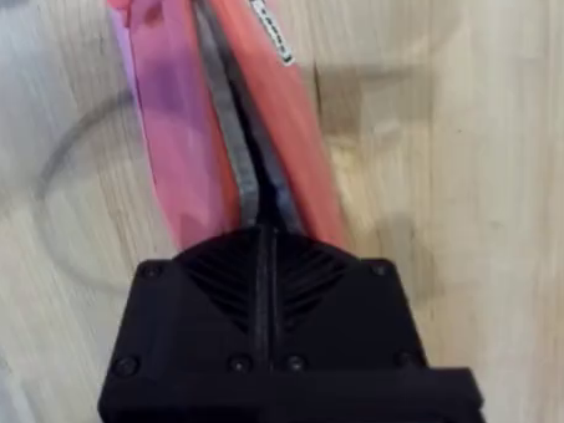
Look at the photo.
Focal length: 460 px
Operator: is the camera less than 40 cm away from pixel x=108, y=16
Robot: Yes.
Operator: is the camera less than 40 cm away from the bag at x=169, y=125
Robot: Yes.
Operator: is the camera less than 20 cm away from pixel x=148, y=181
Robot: No.
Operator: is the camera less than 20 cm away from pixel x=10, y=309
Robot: No.
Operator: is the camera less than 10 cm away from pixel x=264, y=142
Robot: No.
